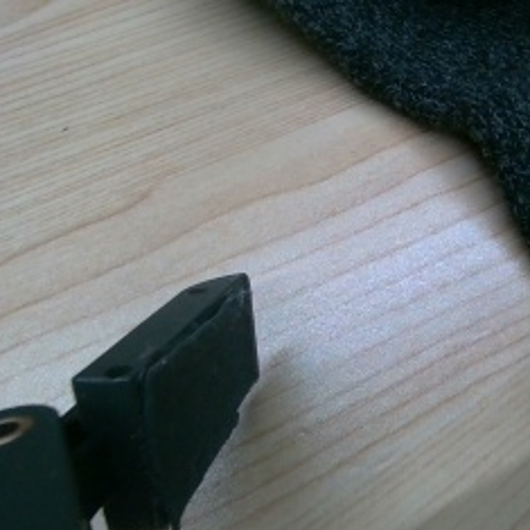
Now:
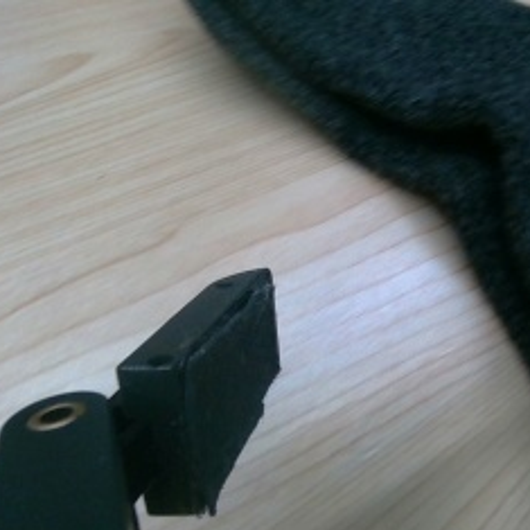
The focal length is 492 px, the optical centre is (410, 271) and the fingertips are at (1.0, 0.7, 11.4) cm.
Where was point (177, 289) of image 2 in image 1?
[150, 259]
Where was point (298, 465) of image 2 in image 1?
[294, 479]
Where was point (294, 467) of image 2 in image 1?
[289, 481]
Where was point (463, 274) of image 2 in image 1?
[502, 237]
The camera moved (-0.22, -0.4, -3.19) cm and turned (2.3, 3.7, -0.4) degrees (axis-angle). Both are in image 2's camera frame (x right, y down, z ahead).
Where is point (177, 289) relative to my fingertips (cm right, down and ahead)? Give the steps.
Same point in image 1: (150, 259)
Lens distortion: small
Without the rotation = (150, 259) rotated by (-2.3, -3.7, 0.4) degrees = (108, 277)
Parallax in x = 108 − 177 = -69 px
Pixels from centre = 108 − 410 = -302 px
Depth = (focal length × move right − pixels from centre × move ahead) ÷ parallax = (492 × (-0.22) − (-302) × (-3.19)) ÷ (-69) = (-108.24 − 963.38) ÷ (-69) = -1071.62 ÷ (-69) = 15.5 cm
Right of the camera = (x − centre x) × depth ÷ focal length = (177 − 410) × 15.5 ÷ 492 = -7.3 cm
Down from the camera = (y − centre y) × depth ÷ focal length = (289 − 271) × 15.5 ÷ 492 = 0.6 cm
Offset = (right, down, depth) − fingertips = (-7.3, 0.6, 15.5) − (1.0, 0.7, 11.4) = (-8.3, -0.1, 4.1) cm
Between the fingers? no
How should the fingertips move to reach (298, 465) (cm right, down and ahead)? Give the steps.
Same point in image 1: (294, 479)
Lens distortion: small
Without the rotation = (294, 479) rotated by (-2.3, -3.7, 0.4) degrees = (256, 506)
Parallax in x = 256 − 298 = -42 px
Pixels from centre = 256 − 410 = -154 px
Depth = (focal length × move right − pixels from centre × move ahead) ÷ parallax = (492 × (-0.22) − (-154) × (-3.19)) ÷ (-42) = (-108.24 − 491.26) ÷ (-42) = -599.5 ÷ (-42) = 14.3 cm
Right of the camera = (x − centre x) × depth ÷ focal length = (298 − 410) × 14.3 ÷ 492 = -3.3 cm
Down from the camera = (y − centre y) × depth ÷ focal length = (465 − 271) × 14.3 ÷ 492 = 5.6 cm
Offset = (right, down, depth) − fingertips = (-3.3, 5.6, 14.3) − (1.0, 0.7, 11.4) = (-4.3, 4.9, 2.9) cm
Between the fingers? no
